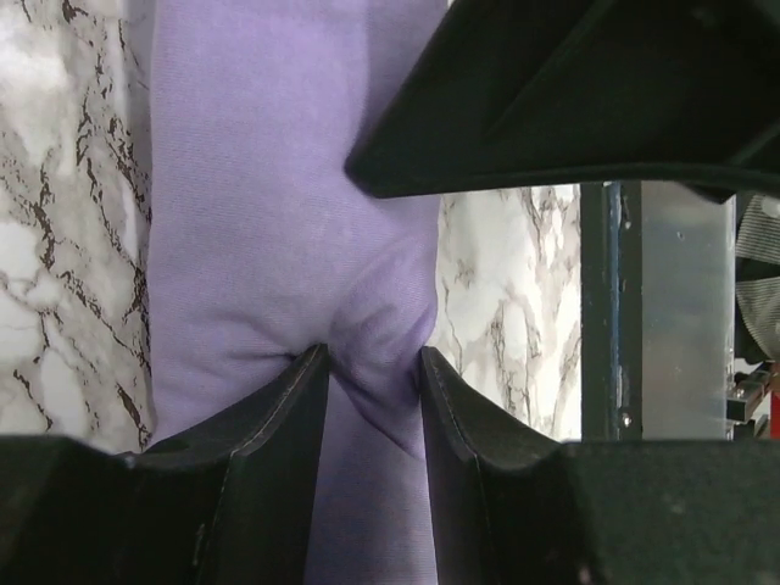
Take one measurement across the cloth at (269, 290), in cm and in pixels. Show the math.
Real span ≈ 7.9 cm
Edges: (148, 288), (434, 293)
Apparent span = √((434 - 148)² + (293 - 288)²) = 286 px
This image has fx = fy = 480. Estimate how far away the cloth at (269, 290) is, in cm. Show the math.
Depth = focal length × real span / apparent span = 480 × 7.9 / 286 = 13.3 cm
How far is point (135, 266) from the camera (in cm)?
13.4
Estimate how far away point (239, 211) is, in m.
0.119
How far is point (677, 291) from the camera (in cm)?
51.9
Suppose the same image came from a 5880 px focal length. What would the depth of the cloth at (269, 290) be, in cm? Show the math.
Depth = focal length × real span / apparent span = 5880 × 7.9 / 286 = 162.4 cm
